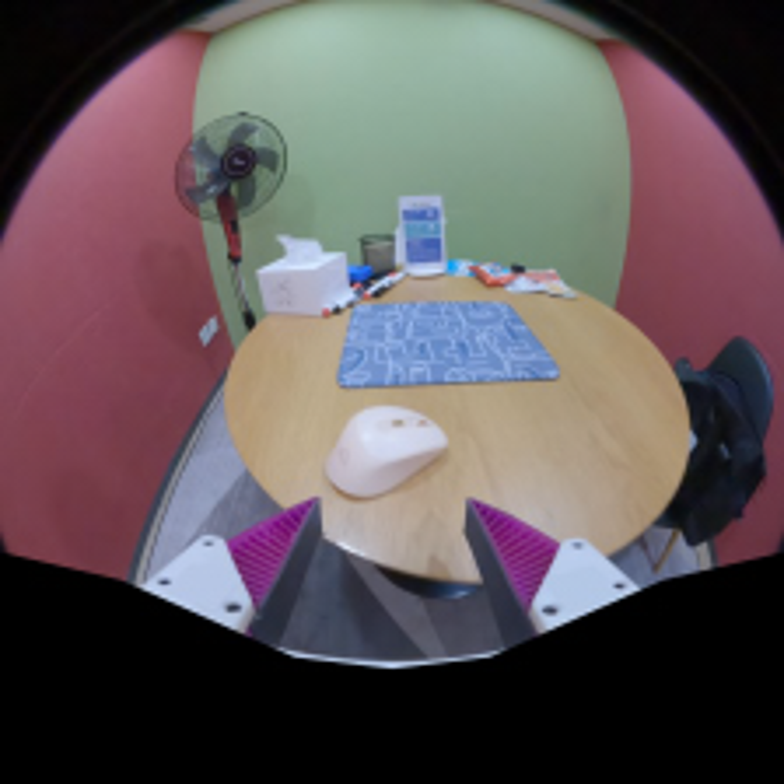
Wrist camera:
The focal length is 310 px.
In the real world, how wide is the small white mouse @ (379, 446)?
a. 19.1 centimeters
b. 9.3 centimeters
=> b. 9.3 centimeters
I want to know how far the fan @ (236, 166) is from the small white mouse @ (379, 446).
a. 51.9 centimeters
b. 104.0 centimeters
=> b. 104.0 centimeters
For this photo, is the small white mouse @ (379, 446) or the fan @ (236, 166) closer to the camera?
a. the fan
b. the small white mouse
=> b. the small white mouse
